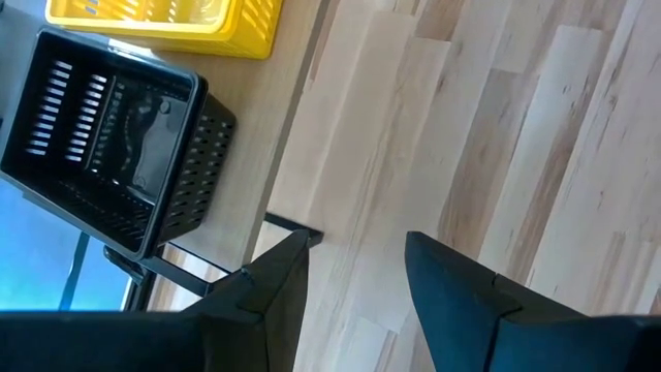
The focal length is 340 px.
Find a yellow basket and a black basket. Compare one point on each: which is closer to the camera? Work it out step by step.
Yellow basket: pixel (225, 27), depth: about 18.2 cm
Black basket: pixel (120, 135), depth: about 28.4 cm
Comparison: 18.2 < 28.4
Answer: yellow basket
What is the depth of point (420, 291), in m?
0.091
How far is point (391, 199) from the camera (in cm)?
35.1
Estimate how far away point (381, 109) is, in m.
0.361
